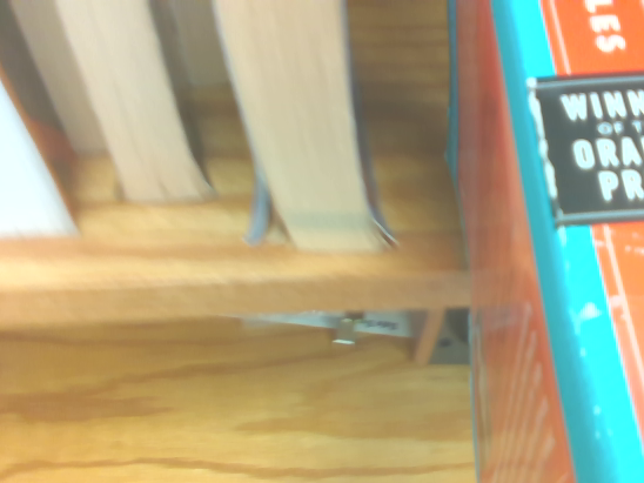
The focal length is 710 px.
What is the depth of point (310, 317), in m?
0.563
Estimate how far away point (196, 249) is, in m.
0.207
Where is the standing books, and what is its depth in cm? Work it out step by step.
Position in the image: (295, 118)
Opposite edges: (247, 135), (355, 113)
Apparent size = √((355 - 247)² + (135 - 113)²) = 110 px
Physical size ≈ 2.9 cm
Distance = focal length · physical size / apparent size = 710 · 2.9 / 110 = 18.7 cm
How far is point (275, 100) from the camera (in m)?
0.178
